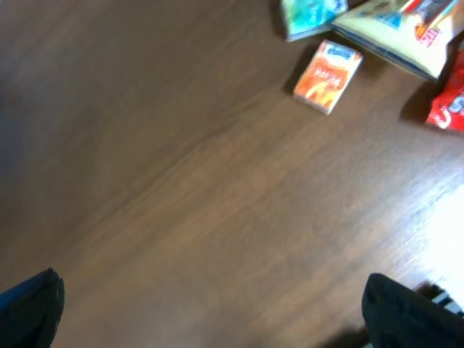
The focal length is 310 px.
Q1. remaining fingertip advance to the orange barcoded pack located at (332, 69)? Report lengths in cm.
A1. 33.4 cm.

Q2. Move the jaws to point at the orange barcoded pack located at (332, 69): how far each way? Report lengths in cm.
A2. 14.6 cm to the right, 2.8 cm up.

